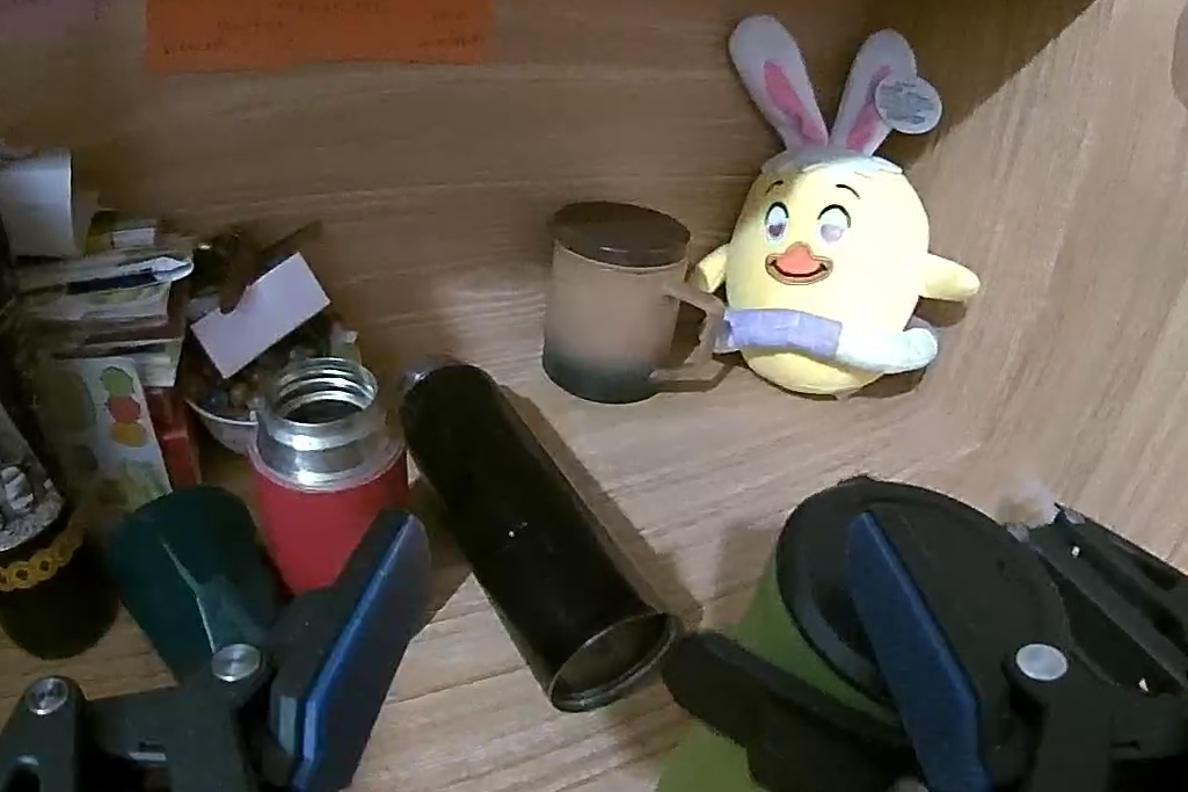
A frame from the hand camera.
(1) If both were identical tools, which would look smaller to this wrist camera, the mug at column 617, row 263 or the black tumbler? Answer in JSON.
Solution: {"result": "the mug"}
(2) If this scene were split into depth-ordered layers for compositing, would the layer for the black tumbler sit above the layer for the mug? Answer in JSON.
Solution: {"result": "yes"}
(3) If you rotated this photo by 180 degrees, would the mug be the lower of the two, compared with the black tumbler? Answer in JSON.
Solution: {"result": "yes"}
